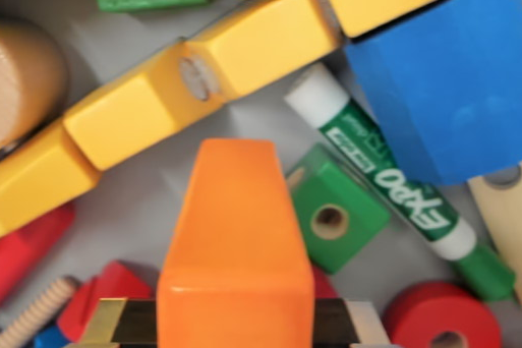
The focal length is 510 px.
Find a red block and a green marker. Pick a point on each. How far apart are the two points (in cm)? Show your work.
Red block: at (116, 283), depth ≈ 19.7 cm
Green marker: at (316, 98), depth ≈ 18.2 cm
Gap in the image plane ≈ 10.1 cm
Depth gap = 19.7 - 18.2 = 1.5 cm
Distance = √(gap in the image plane² + depth gap²) = √(10.1² + 1.5²) = 10.2 cm
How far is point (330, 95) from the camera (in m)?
0.182
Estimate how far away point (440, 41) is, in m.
0.146
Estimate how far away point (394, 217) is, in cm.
21.4
